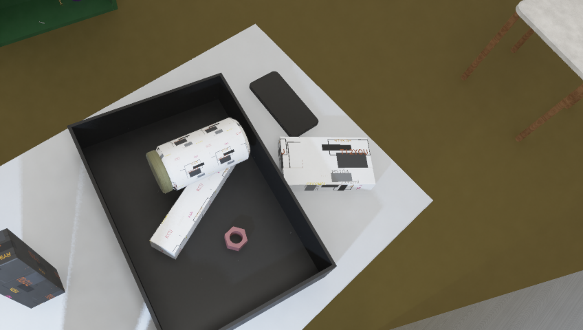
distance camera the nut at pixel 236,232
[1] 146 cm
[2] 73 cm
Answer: 2
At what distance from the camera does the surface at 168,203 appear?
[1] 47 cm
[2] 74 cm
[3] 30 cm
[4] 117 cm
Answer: 2
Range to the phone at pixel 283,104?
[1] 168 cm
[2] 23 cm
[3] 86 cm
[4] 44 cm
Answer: 3
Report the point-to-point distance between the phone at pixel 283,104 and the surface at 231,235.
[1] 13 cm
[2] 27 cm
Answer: 2
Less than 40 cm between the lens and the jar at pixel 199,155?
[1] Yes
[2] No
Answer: 2
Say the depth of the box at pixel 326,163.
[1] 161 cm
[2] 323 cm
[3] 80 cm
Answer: 3
